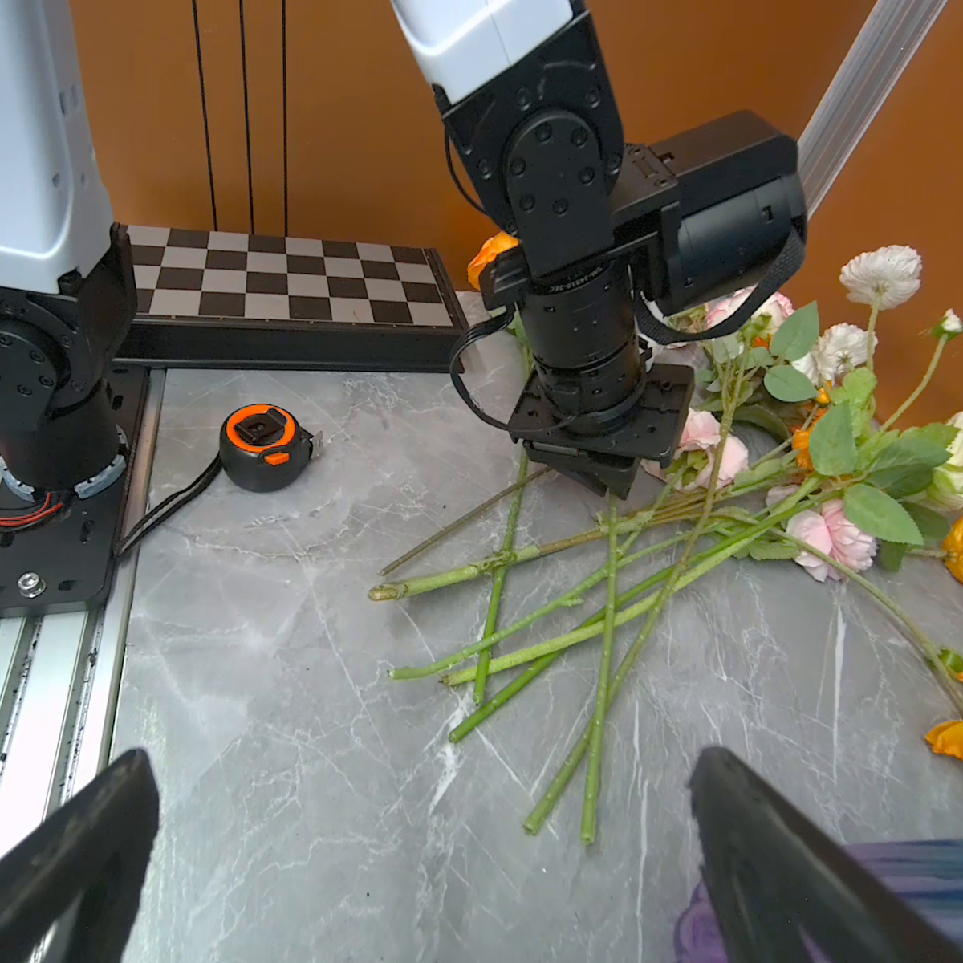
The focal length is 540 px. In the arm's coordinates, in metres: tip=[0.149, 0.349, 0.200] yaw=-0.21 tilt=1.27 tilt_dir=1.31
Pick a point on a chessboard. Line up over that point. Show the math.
Chessboard: at (241, 298)
Where the gripper would land: (338, 940)
Gap right in the image ≈ -0.124 m
Gap up in the image ≈ 0.391 m
Image right, in the arm's axes = (cos(yaw), sin(yaw)) = (cos(-0.21), sin(-0.21)) = (0.978, -0.208)
Image up, in the arm's axes = (-sin(yaw), cos(yaw)) = (0.208, 0.978)
Move = gap right · image right + gap up · image up = -0.124 · (0.978, -0.208) + 0.391 · (0.208, 0.978) = (-0.040, 0.408) m
New position = tip + move = (0.149, 0.349) + (-0.040, 0.408) = (0.109, 0.757) m
Distance to move = √((-0.040)² + 0.408²) = 0.410 m
Lined up to begin with (within 0.02 m)? 0.410 ≥ 0.02, so no
